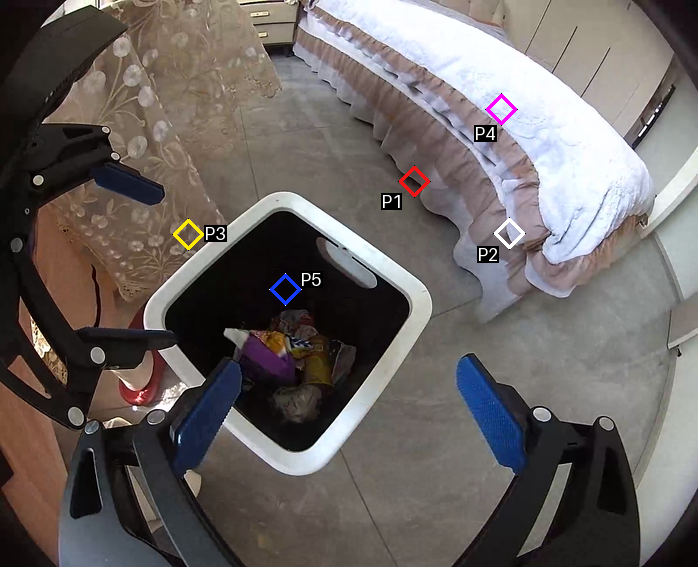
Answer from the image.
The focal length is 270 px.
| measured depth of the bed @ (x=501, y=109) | 34.4 cm |
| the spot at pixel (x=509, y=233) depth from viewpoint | 35.7 cm |
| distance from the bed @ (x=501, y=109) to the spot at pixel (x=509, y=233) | 23.5 cm |
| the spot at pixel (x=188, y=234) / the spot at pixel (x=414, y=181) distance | 65.4 cm |
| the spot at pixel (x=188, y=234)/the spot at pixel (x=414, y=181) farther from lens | the spot at pixel (x=414, y=181) |
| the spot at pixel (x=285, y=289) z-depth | 42.9 cm |
